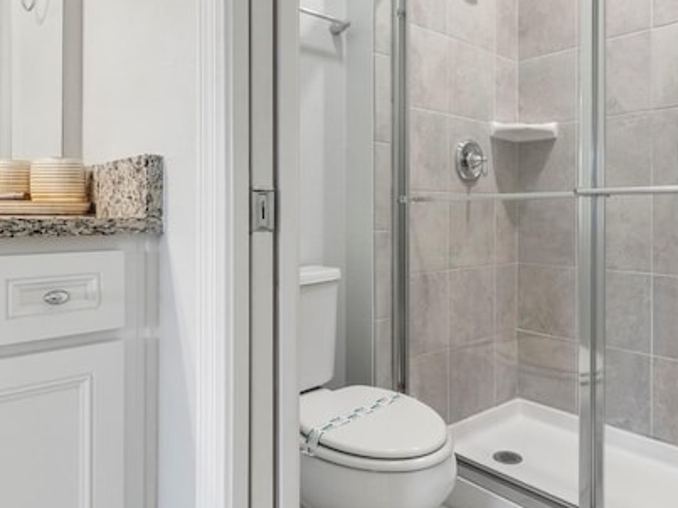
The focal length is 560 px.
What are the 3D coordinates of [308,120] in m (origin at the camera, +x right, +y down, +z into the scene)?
(-0.09, -0.45, 1.90)

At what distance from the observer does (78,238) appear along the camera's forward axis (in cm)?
96

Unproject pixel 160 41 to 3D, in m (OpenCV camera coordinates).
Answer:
(-0.29, -0.36, 0.99)

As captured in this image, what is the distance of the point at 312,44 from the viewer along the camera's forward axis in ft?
6.17

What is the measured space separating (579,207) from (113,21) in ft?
3.99

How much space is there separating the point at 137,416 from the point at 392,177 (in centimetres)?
118

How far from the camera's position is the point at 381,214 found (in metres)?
1.91

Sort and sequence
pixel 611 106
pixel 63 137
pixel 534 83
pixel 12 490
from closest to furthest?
pixel 12 490
pixel 63 137
pixel 611 106
pixel 534 83

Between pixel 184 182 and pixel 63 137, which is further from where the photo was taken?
pixel 63 137

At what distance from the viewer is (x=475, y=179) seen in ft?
7.11

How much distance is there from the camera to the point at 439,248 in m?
2.08

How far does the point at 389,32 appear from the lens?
189 centimetres

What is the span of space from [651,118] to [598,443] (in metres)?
1.17

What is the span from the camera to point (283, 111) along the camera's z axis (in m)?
0.86

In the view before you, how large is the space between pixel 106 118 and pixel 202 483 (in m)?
0.79

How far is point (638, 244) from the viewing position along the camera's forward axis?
197 centimetres

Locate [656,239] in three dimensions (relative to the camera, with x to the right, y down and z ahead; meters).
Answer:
(1.18, -0.05, 1.93)

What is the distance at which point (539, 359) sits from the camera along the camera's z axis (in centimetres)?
230

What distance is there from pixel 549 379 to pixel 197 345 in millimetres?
1798

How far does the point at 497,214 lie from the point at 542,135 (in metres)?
0.37

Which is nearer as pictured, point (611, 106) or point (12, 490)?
point (12, 490)

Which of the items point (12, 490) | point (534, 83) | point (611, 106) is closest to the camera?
point (12, 490)

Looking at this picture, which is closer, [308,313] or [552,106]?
[308,313]
